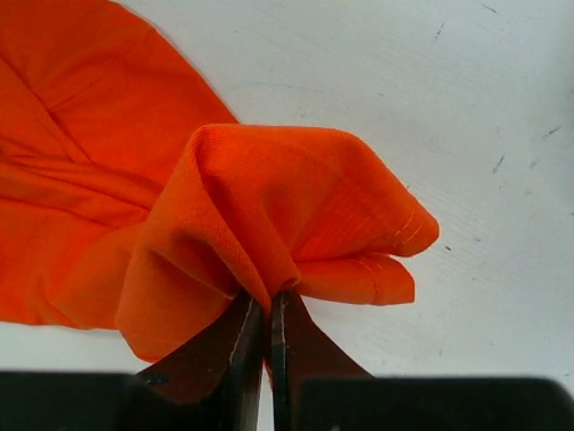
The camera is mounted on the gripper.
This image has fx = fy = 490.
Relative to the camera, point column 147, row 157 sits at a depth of thirty-six centimetres.
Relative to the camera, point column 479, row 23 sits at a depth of thirty-five centimetres.
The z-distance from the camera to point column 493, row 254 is thirty-four centimetres.
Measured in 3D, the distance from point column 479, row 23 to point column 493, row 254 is seventeen centimetres.
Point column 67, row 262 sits thirty-four centimetres from the camera.
